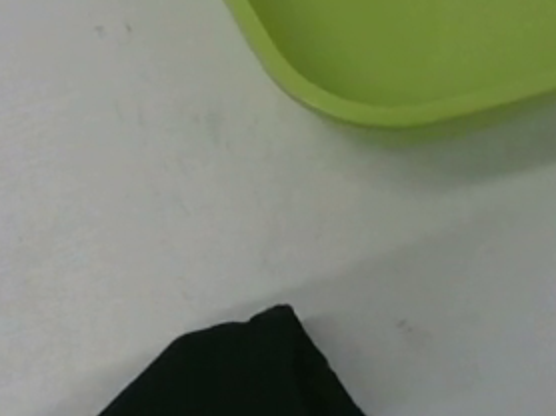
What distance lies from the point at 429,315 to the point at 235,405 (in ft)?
0.30

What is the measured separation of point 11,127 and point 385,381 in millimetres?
216

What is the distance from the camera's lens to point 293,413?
32.8 cm

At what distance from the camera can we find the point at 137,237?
0.36 m

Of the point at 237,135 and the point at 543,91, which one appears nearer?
the point at 543,91

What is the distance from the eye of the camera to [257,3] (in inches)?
15.19

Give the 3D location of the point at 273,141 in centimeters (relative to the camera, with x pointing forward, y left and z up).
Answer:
(37.0, 0.3, 3.1)

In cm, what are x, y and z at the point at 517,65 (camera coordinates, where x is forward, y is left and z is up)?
(36.8, -10.8, 6.5)

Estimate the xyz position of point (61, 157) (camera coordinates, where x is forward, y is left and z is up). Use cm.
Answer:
(37.6, 10.6, 2.5)

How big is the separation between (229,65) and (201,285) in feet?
0.36

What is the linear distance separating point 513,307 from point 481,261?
0.02 m

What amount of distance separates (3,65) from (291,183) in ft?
0.53

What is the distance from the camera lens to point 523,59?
36.9 centimetres

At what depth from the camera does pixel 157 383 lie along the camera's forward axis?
0.34 meters

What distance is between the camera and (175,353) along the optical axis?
0.34 metres

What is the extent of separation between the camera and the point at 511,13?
14.83 inches

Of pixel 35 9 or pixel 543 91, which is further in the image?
pixel 35 9

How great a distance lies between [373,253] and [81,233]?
13.5cm

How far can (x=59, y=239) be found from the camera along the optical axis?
36.5cm

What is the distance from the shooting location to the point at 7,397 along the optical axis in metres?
0.35
